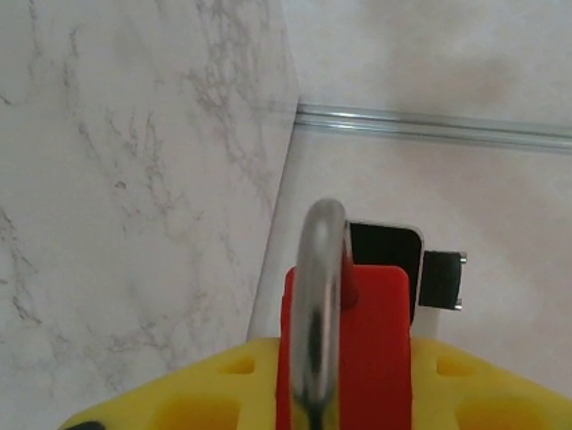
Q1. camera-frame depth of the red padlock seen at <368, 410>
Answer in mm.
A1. roughly 77 millimeters

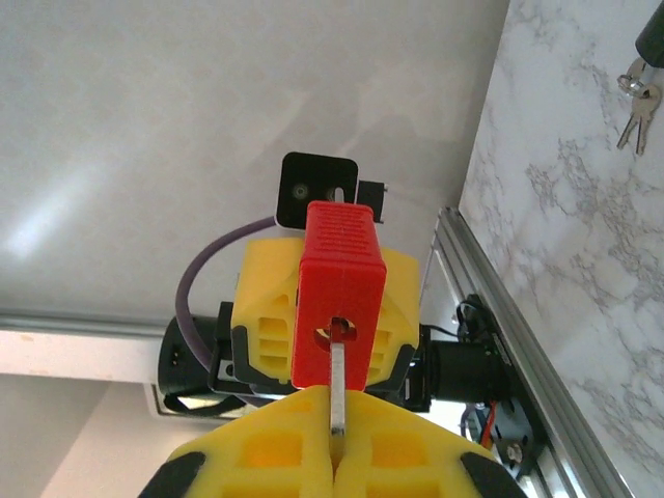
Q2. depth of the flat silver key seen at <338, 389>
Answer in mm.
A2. roughly 78 millimeters

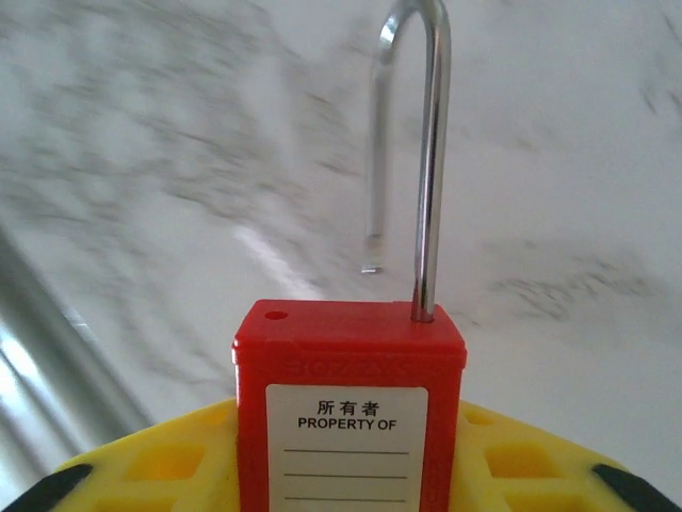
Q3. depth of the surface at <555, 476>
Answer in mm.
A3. roughly 63 millimeters

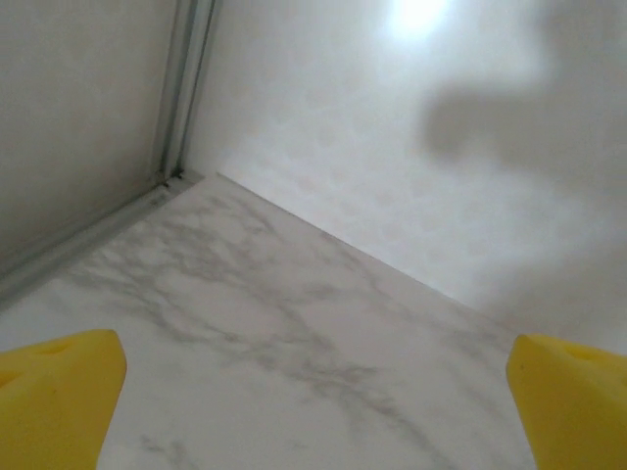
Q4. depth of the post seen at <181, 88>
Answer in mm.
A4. roughly 469 millimeters

